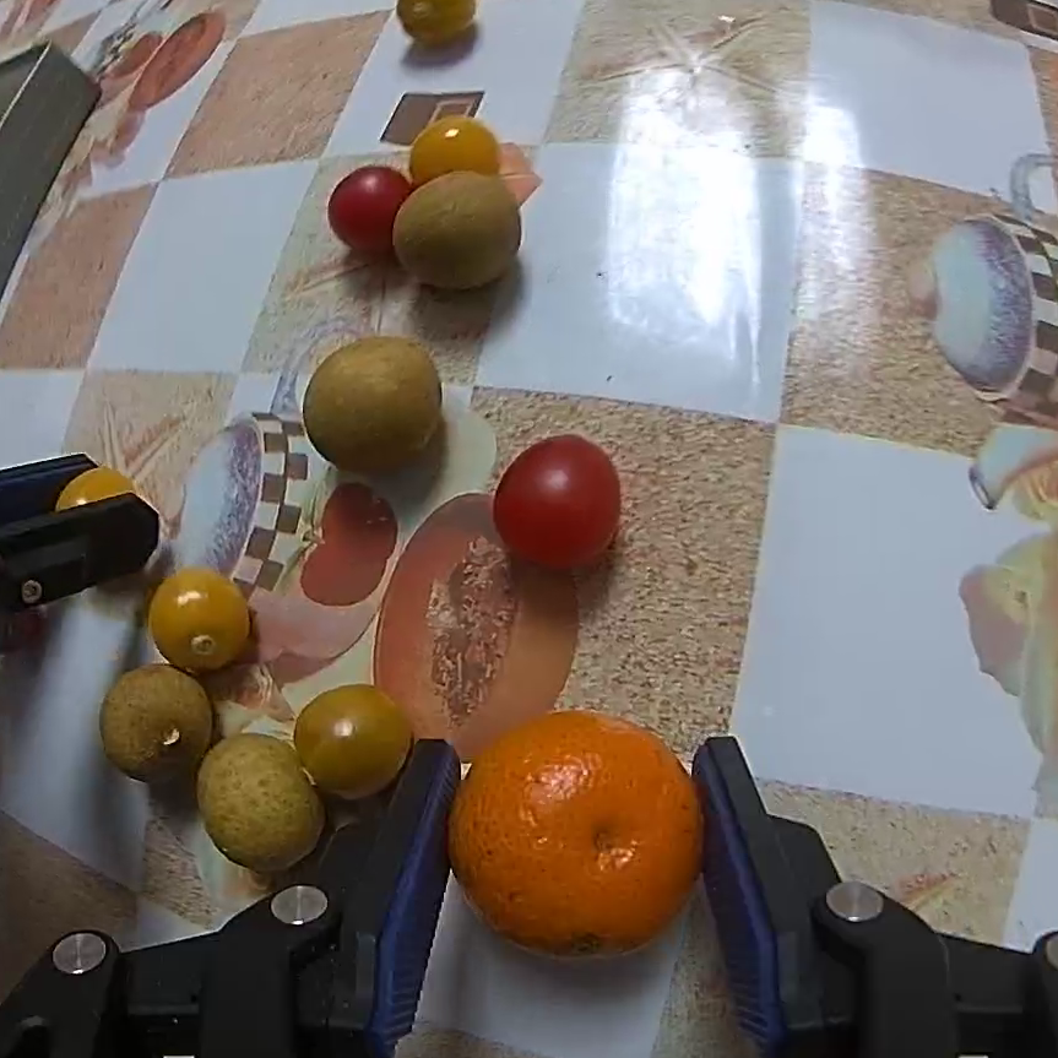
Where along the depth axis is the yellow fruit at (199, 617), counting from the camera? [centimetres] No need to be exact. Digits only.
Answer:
14
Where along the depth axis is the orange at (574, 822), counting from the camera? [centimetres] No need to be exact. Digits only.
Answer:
10
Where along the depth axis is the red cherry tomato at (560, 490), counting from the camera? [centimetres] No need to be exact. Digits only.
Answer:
13
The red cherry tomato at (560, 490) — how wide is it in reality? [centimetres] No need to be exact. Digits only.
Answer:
2
